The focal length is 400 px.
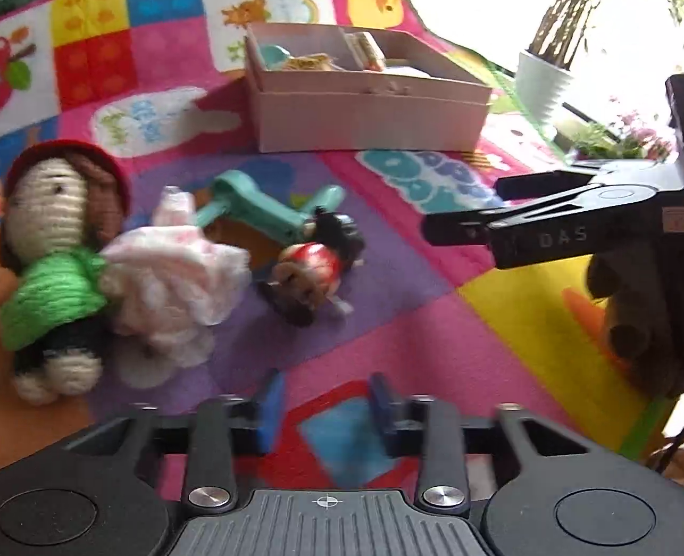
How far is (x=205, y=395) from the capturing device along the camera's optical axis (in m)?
0.156

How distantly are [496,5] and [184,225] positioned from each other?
8.394 feet

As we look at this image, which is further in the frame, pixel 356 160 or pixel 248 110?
pixel 248 110

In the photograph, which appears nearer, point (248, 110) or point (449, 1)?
point (248, 110)

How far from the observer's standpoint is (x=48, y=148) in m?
0.151

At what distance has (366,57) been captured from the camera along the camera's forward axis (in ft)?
0.999

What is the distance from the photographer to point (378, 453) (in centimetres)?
14.9

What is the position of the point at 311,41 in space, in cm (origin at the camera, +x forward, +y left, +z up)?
(40.1, 3.2, 27.3)

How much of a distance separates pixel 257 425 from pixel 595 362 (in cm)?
19.7

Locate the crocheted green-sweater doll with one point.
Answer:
(53, 264)

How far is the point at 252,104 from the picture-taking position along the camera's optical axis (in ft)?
1.019

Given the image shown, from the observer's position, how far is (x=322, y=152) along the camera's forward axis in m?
0.300

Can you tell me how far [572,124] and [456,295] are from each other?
1.971 m

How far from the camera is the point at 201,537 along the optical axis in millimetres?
49

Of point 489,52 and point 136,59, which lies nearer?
point 136,59

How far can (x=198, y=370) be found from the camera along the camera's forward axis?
0.537 ft

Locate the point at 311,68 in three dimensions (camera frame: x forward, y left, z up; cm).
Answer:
(30.0, 2.4, 17.5)

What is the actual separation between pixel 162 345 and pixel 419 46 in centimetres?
40.2
